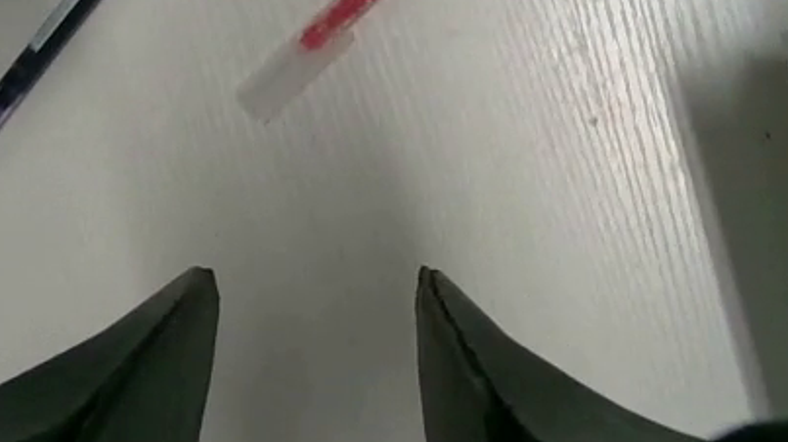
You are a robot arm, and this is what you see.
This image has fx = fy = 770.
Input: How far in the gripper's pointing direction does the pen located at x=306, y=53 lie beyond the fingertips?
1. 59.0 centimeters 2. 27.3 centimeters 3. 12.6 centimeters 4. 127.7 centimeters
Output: 3. 12.6 centimeters
